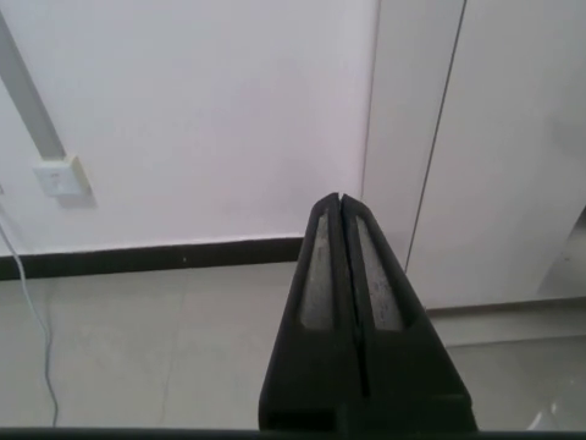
- sensor-to-point (x=476, y=370) distance (m): 0.806
- farther from camera (point (x=177, y=264) vs point (x=252, y=377)): point (x=177, y=264)
- closer to viewer point (x=217, y=318) vs point (x=178, y=422): point (x=178, y=422)
